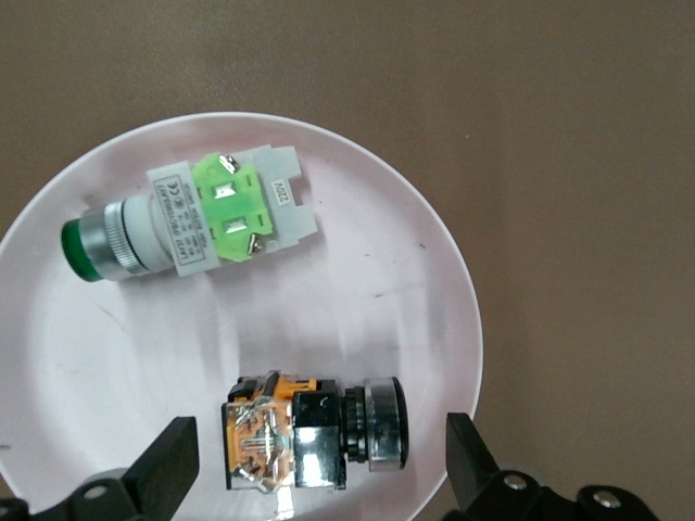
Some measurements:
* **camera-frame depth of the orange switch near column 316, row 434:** 15.2 centimetres.
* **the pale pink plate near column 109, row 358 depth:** 16.7 centimetres.
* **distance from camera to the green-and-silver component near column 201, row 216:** 13.7 centimetres.
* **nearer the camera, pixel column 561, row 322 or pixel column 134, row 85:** Pixel column 134, row 85.
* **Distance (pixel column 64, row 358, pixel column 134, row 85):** 11.0 centimetres.
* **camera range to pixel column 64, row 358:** 16.4 centimetres.
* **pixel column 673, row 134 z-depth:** 18.3 centimetres.
